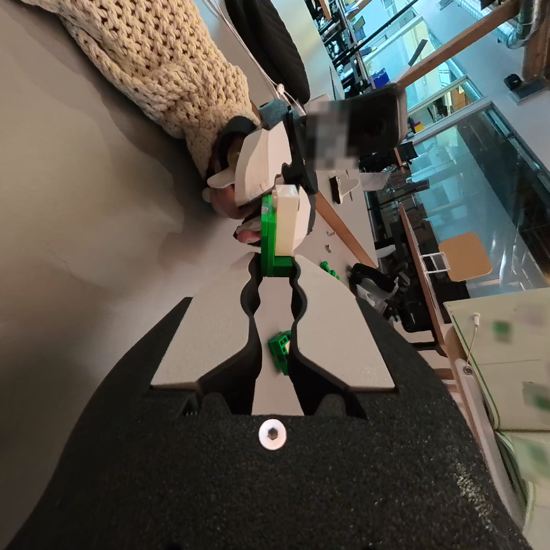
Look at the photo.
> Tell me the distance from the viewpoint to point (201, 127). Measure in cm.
It's roughly 20.7 cm from the lens.
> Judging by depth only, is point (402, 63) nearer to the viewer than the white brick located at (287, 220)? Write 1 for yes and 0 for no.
0
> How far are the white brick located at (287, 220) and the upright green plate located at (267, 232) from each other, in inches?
approx 0.4 in
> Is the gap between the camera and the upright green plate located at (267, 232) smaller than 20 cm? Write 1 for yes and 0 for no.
1
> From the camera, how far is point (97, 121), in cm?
17.7 cm or so.
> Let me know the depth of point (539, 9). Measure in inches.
Depth: 116.1 in.
